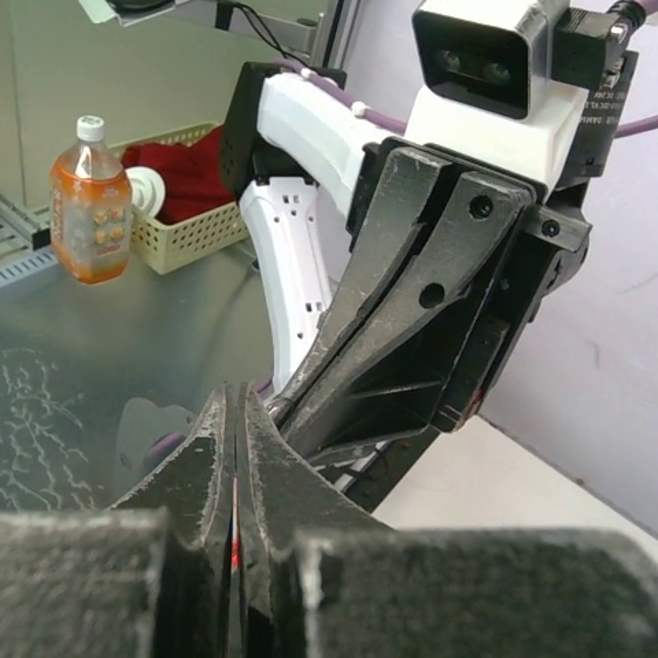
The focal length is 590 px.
[request] Does the basket located at (170,246) come after or before the image centre in a right-to-left scan? Return JSON.
[reply] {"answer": "after"}
[request] Would a person facing the camera need to reach to their right to get the basket located at (170,246)? Return JSON.
[reply] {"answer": "yes"}
